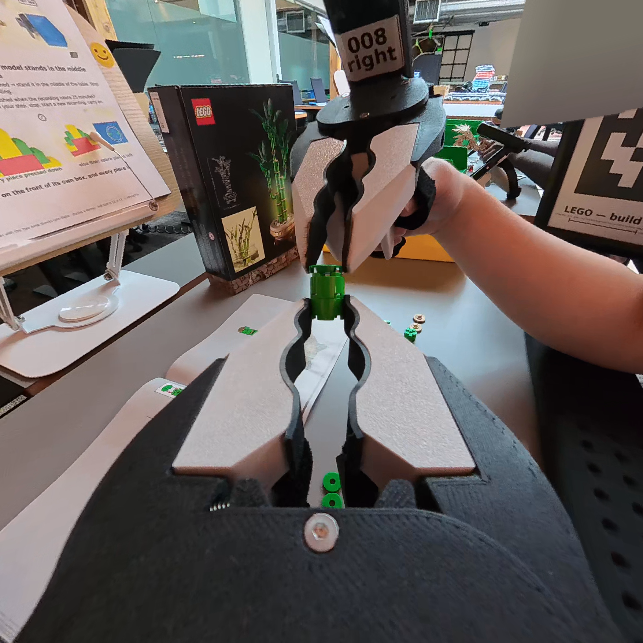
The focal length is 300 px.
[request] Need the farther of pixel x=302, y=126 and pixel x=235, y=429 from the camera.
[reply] Pixel x=302, y=126
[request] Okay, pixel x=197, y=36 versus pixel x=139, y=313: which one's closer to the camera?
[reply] Pixel x=139, y=313
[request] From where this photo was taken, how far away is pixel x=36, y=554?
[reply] 21.4 cm
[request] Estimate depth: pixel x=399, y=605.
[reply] 4.1 cm
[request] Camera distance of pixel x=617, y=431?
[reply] 25.1 cm
